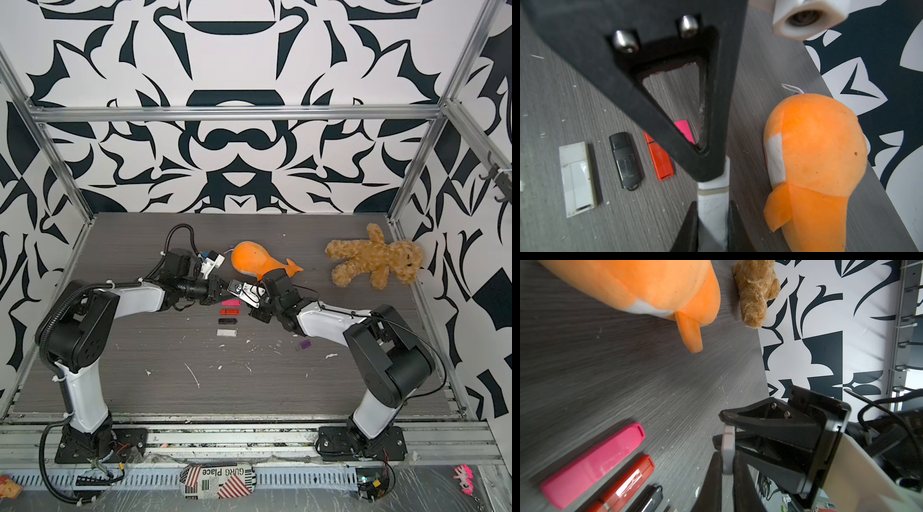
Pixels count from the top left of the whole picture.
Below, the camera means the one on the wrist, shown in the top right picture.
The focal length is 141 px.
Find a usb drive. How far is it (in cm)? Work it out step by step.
Position in the image: (713, 202)
Opposite edges: (697, 203), (729, 204)
Apparent size = sqrt((729 - 697)^2 + (204 - 203)^2) = 32 px
Actual size: about 1.8 cm
Depth = focal length * actual size / apparent size = 141 * 1.8 / 32 = 7.9 cm
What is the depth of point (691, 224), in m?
0.073
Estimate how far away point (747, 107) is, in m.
0.231
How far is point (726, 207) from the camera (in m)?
0.080
